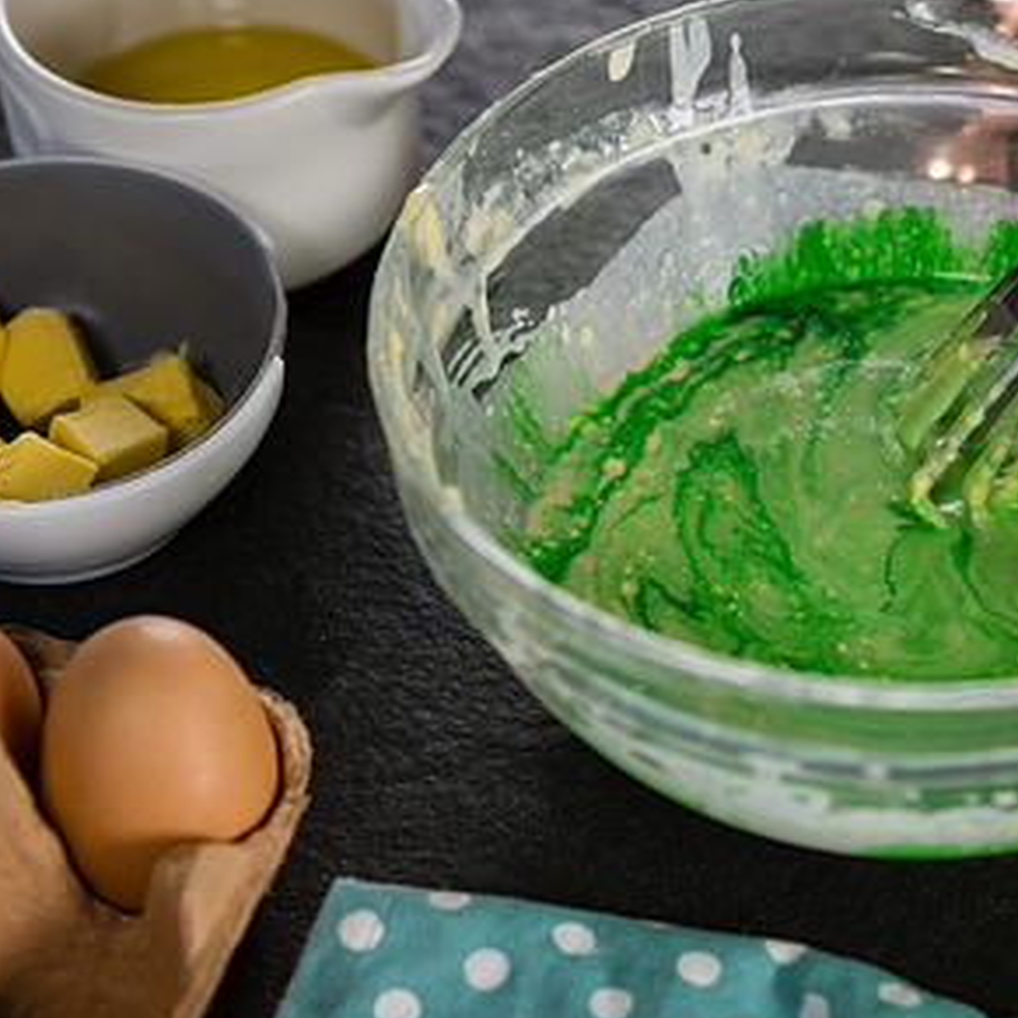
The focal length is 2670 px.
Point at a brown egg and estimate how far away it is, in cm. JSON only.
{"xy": [152, 750], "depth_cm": 49.7}
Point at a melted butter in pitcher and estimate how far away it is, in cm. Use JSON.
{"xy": [218, 64], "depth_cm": 65.7}
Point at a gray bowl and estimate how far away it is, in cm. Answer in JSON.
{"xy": [120, 313], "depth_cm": 62.0}
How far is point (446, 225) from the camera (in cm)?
56.4
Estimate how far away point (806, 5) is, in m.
0.593
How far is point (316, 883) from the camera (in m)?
0.541
